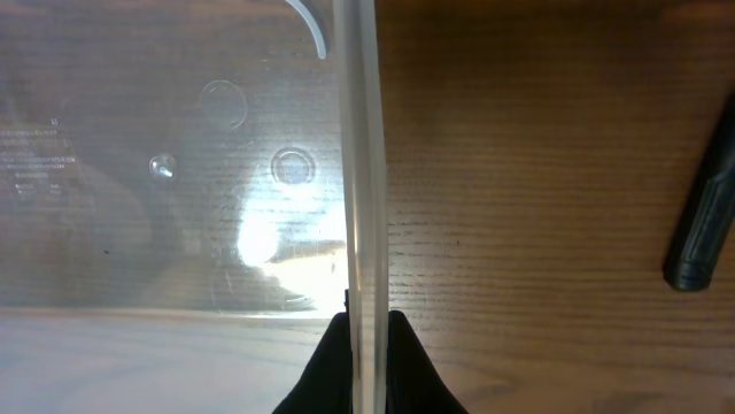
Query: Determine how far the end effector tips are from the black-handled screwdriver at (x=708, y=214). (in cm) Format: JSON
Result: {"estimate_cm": 15.9}
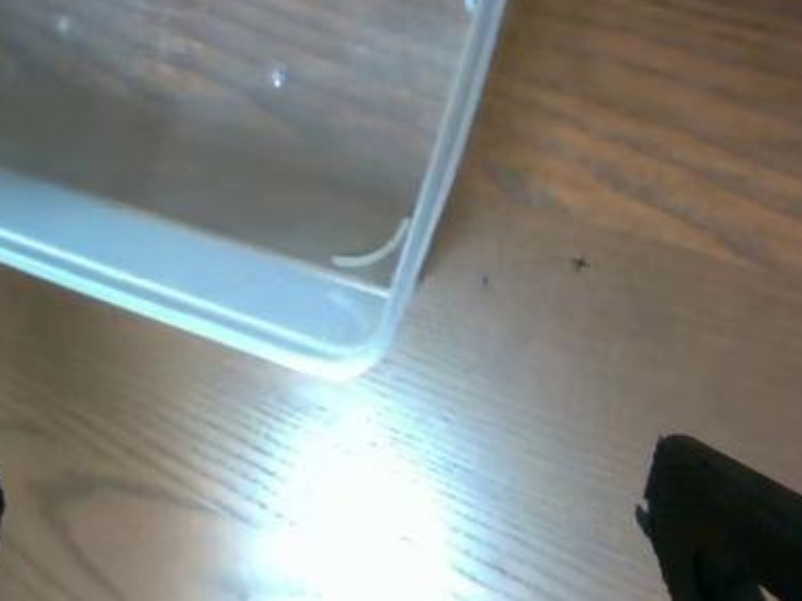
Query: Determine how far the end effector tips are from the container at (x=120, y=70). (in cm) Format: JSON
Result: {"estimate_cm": 28.4}
